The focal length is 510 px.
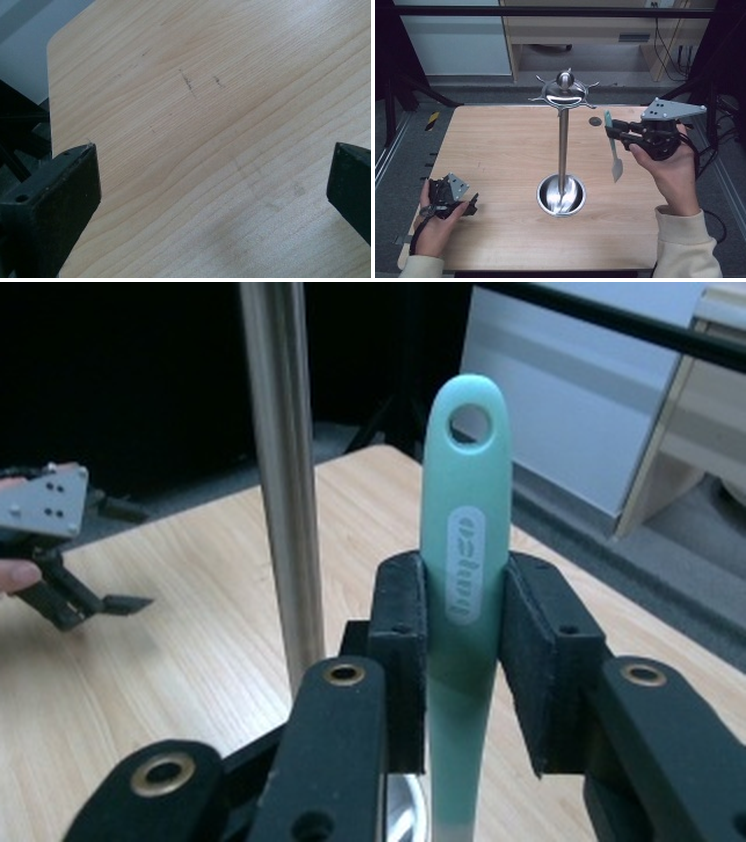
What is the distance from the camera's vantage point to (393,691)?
77 mm

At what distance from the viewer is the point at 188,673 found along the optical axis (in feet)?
1.53

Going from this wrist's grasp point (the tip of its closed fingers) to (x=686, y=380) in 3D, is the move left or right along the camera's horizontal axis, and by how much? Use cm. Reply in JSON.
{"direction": "right", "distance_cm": 79.3}

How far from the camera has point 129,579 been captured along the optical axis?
559 millimetres

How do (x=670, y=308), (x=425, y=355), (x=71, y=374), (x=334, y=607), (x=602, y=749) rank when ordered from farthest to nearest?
1. (x=425, y=355)
2. (x=71, y=374)
3. (x=670, y=308)
4. (x=334, y=607)
5. (x=602, y=749)

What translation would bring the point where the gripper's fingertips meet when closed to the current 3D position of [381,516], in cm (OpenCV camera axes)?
(-0.7, -6.4, 53.7)

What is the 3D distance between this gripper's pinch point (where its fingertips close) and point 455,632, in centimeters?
1.1

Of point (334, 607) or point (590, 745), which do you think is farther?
point (334, 607)

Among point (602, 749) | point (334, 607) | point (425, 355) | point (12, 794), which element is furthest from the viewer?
point (425, 355)

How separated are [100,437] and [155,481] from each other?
19.8 centimetres

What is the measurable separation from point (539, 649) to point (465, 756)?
0.06 meters

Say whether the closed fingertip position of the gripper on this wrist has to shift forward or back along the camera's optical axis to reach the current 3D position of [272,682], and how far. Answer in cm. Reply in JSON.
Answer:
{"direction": "forward", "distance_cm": 34.9}

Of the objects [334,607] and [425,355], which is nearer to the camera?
[334,607]

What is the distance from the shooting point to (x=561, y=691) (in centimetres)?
7.4

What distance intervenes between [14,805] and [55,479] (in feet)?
0.77

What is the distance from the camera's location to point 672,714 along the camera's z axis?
0.190ft

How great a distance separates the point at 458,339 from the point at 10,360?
1085 millimetres

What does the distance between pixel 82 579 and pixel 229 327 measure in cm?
114.3

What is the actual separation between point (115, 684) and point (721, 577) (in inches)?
62.59

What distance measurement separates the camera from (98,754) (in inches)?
16.04

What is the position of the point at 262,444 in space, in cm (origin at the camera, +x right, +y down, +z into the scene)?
(-3.6, -3.9, 17.1)

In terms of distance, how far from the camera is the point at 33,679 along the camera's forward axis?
1.510 ft

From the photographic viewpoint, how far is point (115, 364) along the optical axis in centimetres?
135.0

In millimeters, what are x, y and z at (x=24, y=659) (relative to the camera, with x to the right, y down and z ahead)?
(-308, 86, 477)

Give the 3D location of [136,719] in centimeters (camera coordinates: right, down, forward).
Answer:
(-19.1, 12.9, 43.1)

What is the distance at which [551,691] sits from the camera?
7.4 cm

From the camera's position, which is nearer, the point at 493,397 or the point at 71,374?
the point at 493,397
